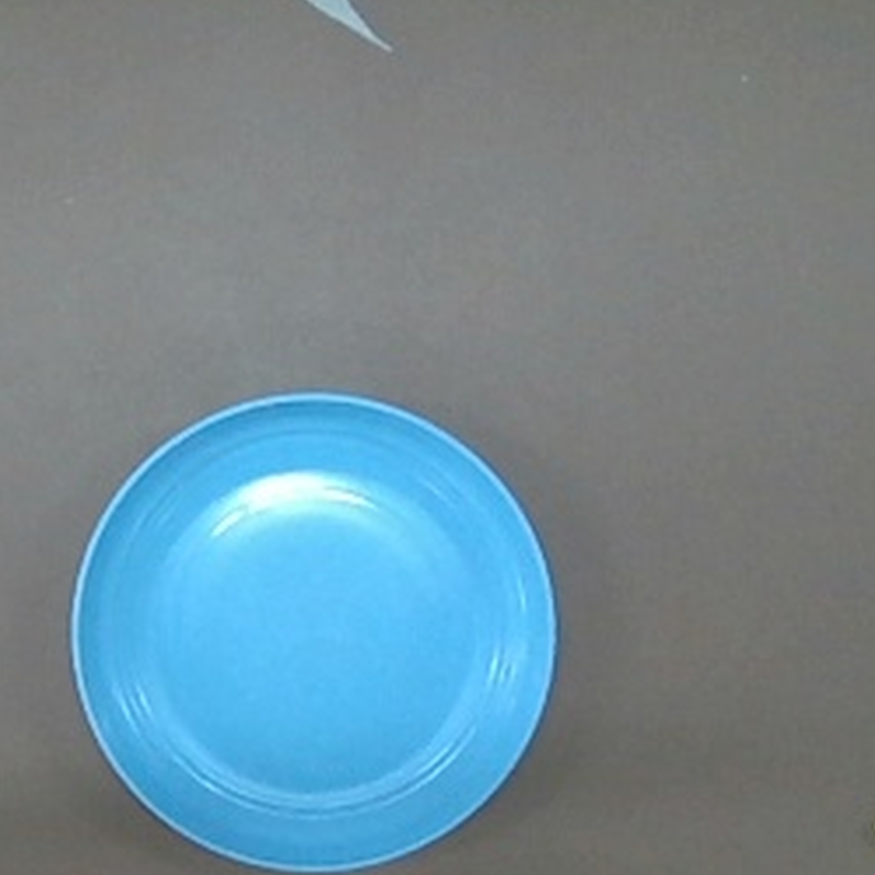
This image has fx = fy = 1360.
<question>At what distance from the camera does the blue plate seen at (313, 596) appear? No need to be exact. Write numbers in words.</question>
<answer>five hundred seventy-three millimetres</answer>
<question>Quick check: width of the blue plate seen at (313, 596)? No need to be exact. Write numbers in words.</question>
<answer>one hundred ninety-six millimetres</answer>
